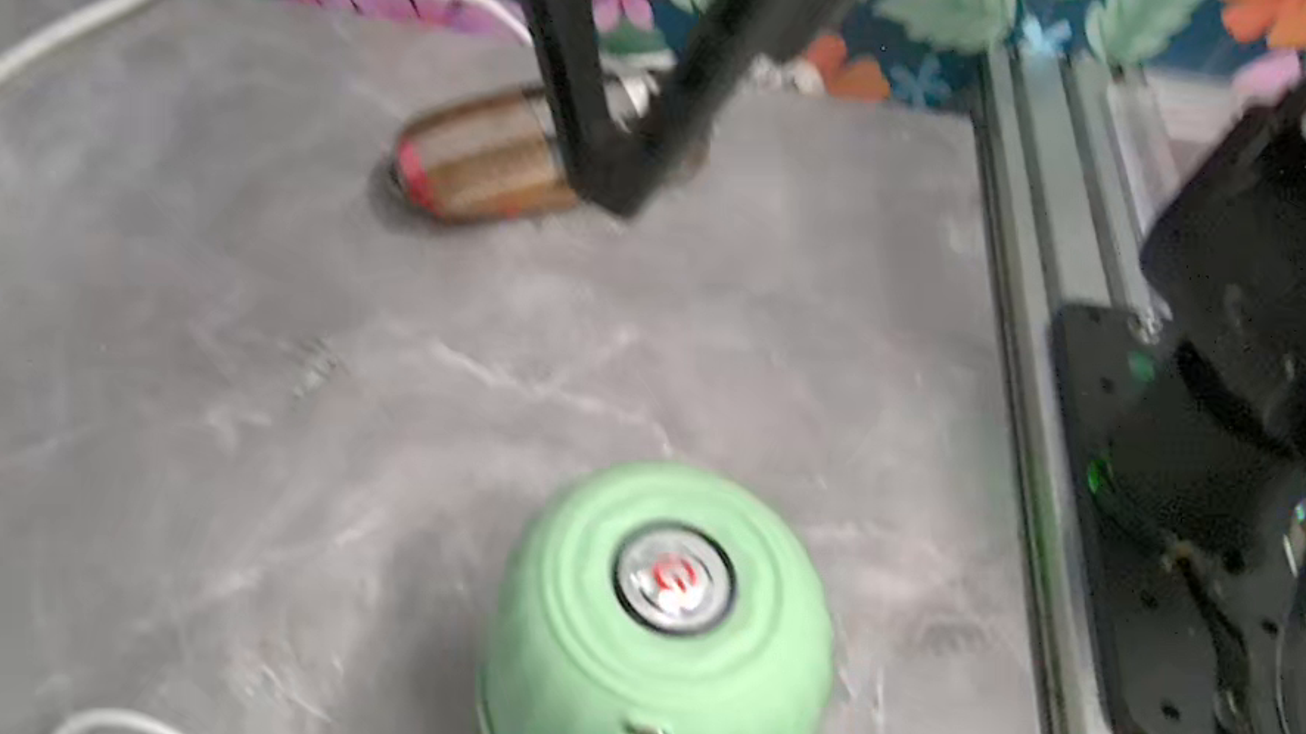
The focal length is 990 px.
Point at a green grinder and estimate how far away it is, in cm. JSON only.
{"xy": [656, 655], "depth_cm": 22.6}
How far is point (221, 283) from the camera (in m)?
0.462
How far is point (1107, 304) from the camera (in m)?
0.470
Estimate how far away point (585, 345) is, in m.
0.450
